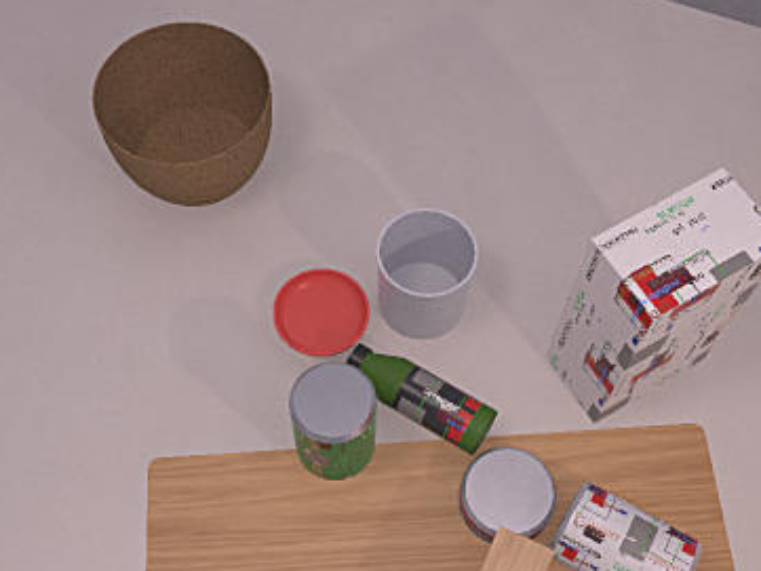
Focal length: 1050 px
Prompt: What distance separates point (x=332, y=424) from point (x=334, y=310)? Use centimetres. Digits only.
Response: 19.1

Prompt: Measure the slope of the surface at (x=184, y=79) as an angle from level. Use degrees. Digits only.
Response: 73

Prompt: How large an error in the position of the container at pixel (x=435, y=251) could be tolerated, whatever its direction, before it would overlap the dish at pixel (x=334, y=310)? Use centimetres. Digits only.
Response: 1.0

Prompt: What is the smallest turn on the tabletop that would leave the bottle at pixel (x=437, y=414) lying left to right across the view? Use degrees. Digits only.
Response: 32

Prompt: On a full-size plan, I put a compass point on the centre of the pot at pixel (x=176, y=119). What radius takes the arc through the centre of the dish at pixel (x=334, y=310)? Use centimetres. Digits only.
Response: 23.5

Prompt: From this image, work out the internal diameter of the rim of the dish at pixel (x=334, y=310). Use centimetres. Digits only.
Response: 8.8

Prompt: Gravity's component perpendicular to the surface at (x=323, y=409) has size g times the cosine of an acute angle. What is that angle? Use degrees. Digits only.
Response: 0

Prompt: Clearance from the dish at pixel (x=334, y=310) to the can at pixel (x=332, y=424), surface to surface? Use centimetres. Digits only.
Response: 4.6

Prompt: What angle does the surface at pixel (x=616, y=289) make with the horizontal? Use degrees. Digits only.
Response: 89

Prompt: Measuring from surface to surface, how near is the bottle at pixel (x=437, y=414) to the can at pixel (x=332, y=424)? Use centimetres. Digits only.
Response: 1.6

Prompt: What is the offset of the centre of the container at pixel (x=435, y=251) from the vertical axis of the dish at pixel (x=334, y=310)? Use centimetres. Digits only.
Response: 10.1

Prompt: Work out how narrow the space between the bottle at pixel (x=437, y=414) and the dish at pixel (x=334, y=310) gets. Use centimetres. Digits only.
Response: 0.8

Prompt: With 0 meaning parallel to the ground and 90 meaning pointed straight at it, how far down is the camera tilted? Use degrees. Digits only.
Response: 62

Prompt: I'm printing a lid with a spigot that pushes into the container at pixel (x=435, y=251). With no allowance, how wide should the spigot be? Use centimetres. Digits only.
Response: 8.7

